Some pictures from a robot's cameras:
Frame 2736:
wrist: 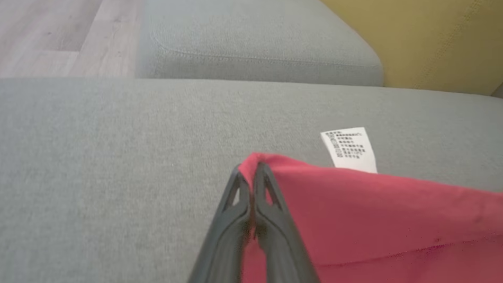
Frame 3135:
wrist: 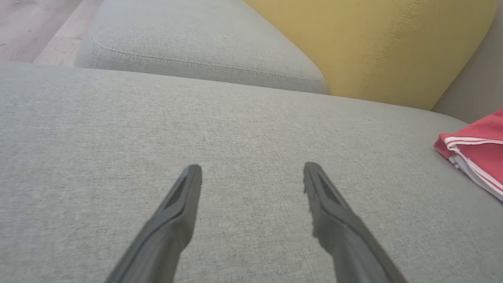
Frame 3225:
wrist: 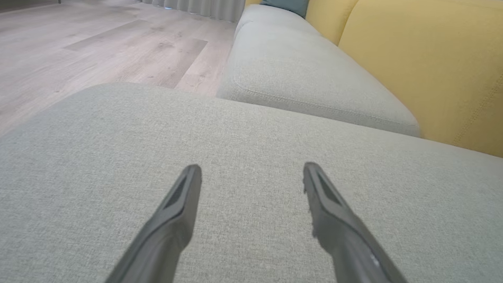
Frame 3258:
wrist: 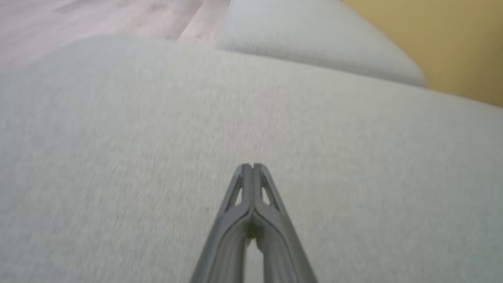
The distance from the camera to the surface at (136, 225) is 17.1 cm.
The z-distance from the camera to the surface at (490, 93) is 61.8 cm.
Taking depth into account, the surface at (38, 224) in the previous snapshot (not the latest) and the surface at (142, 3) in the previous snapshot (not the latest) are 393.2 cm apart.
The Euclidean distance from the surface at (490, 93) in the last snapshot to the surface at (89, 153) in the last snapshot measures 83.8 cm.
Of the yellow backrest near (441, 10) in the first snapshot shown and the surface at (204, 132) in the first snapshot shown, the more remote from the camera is the yellow backrest near (441, 10) in the first snapshot shown.
